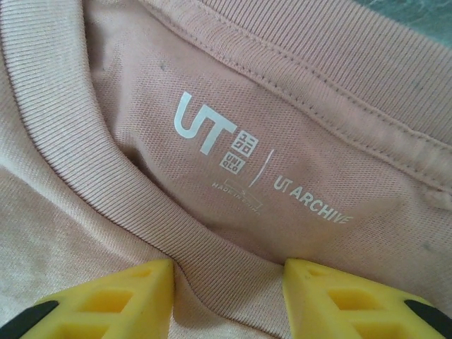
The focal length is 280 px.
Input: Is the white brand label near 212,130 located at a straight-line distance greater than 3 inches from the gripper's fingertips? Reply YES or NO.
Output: NO
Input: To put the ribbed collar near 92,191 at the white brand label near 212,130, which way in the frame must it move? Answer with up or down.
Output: Up
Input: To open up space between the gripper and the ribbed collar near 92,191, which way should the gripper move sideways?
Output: Right
